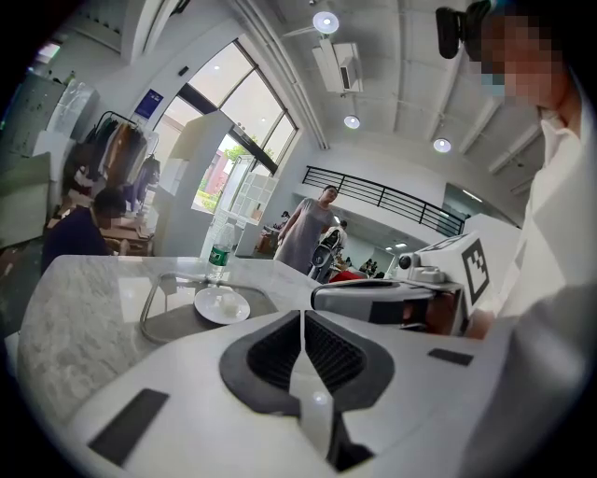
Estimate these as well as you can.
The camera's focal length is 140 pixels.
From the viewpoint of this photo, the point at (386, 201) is 4.25 m away.
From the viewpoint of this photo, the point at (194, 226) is 1.51 m away.
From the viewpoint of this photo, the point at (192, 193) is 1.34 m away.
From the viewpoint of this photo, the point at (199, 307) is 0.29 m away.
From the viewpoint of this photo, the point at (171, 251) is 1.33 m away.
